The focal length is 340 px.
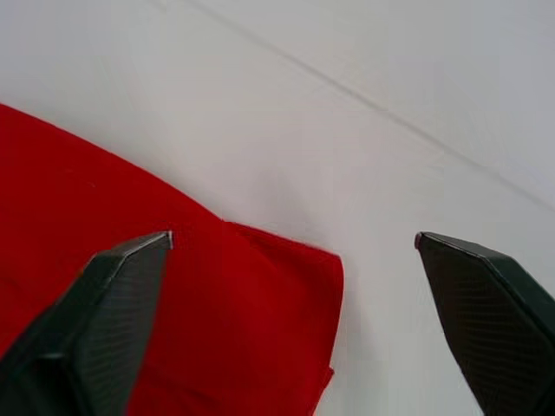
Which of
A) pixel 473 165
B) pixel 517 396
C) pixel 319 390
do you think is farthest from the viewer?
pixel 473 165

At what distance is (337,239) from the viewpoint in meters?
0.162

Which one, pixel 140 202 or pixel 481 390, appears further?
pixel 140 202

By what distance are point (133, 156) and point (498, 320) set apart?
0.531 feet

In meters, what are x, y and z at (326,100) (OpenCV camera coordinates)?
(0.027, -0.060, 0.195)

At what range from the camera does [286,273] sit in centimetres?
14.4

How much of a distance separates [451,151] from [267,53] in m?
0.120

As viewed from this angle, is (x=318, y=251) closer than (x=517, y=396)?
No

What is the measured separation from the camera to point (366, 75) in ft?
0.666

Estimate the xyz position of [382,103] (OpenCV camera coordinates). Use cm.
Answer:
(6.0, -5.9, 19.8)

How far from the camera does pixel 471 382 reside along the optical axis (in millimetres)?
74

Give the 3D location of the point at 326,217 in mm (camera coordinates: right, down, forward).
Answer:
(23, 6, 166)

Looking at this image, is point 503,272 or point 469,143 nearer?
point 503,272

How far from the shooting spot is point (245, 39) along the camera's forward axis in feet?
0.671

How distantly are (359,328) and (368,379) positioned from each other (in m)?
0.020

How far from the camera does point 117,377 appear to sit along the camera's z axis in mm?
65

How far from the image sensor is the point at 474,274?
7.2cm

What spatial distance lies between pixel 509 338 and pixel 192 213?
0.117 metres

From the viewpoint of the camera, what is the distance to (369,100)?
0.648 ft

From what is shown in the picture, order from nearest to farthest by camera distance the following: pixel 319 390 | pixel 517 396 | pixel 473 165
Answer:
pixel 517 396 < pixel 319 390 < pixel 473 165

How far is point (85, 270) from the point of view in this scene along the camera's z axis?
68mm

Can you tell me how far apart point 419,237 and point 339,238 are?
64 mm

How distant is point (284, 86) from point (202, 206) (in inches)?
3.60
